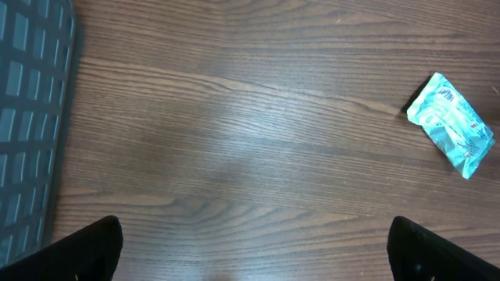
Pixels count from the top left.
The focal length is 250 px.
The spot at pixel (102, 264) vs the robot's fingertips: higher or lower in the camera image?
Lower
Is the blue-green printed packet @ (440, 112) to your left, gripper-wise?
No
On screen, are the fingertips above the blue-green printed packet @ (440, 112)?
No
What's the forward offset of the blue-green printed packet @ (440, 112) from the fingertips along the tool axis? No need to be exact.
About 0.26 m
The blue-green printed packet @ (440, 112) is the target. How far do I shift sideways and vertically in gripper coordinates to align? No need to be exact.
0.26 m right; 0.04 m down
